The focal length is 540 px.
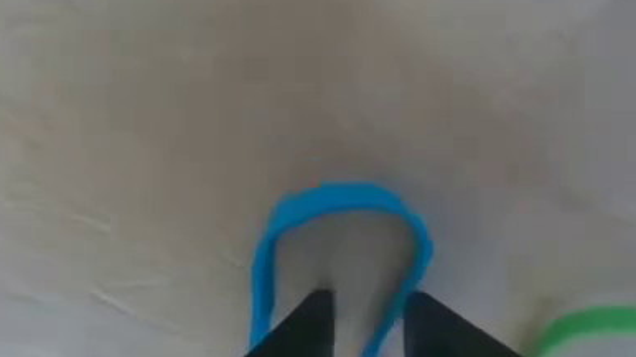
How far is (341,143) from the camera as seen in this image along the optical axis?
89 millimetres

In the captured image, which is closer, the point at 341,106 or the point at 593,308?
the point at 341,106

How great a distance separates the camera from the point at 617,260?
10.3 cm

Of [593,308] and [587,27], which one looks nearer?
[587,27]

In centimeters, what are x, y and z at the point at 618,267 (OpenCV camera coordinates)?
(5.9, 1.8, 10.4)

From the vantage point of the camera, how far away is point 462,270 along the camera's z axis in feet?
0.33

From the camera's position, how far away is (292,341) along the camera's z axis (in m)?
0.07

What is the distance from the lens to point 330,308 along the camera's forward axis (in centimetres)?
8.6

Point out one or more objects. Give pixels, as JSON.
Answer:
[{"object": "blue band", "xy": [338, 204]}, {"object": "green band", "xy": [626, 334]}]

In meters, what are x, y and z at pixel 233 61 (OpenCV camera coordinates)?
(-0.013, -0.018, 0.083)

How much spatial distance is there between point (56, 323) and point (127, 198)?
0.03m

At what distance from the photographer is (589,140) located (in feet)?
0.30

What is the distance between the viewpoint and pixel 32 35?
7.9cm

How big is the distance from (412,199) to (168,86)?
0.146ft

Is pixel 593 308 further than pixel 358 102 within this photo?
Yes

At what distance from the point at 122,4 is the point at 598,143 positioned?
8.0 cm

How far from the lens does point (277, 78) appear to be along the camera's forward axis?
84 mm

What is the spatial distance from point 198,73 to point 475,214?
2.10 inches
